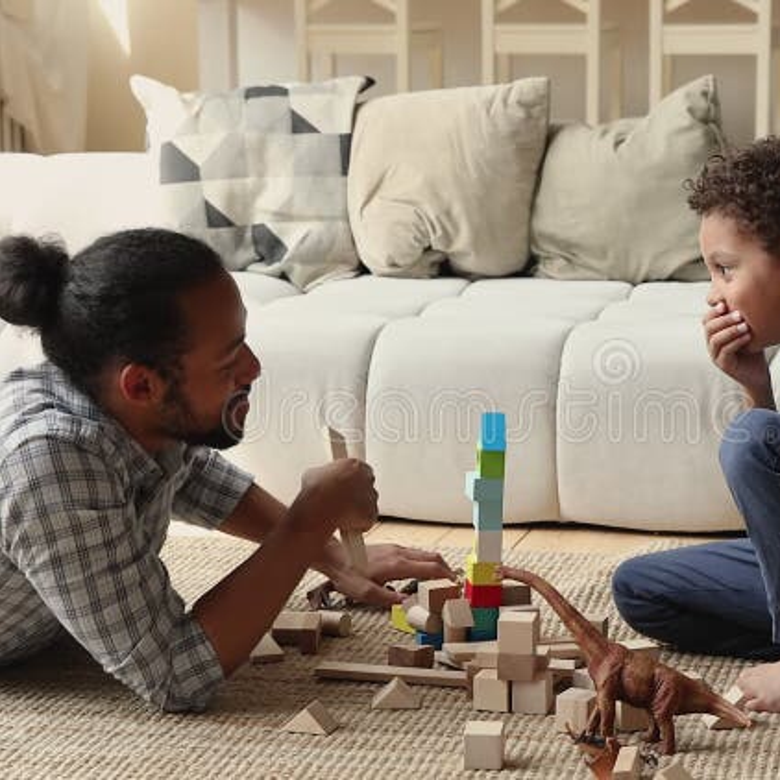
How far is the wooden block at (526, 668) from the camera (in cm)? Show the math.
Edge pixels: (496, 666), (547, 668)
Actual size: about 5.5 cm
Apparent size = sqrt((547 - 496)^2 + (668 - 666)^2) = 51 px
Focal length: about 1880 px
Depth = focal length * actual size / apparent size = 1880 * 5.5 / 51 = 202.7 cm
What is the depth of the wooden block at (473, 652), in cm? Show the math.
Edge pixels: (442, 650), (497, 650)
Actual size: about 6.4 cm
Apparent size = 497 - 442 = 55 px
Depth = focal length * actual size / apparent size = 1880 * 6.4 / 55 = 218.8 cm
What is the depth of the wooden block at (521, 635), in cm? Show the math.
Edge pixels: (518, 610), (518, 655)
Actual size: about 4.7 cm
Apparent size = 655 - 610 = 45 px
Depth = focal length * actual size / apparent size = 1880 * 4.7 / 45 = 196.4 cm
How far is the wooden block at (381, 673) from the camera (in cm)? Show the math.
Edge pixels: (314, 669), (469, 680)
Actual size: about 18.0 cm
Apparent size = sqrt((469 - 314)^2 + (680 - 669)^2) = 155 px
Depth = focal length * actual size / apparent size = 1880 * 18.0 / 155 = 218.3 cm
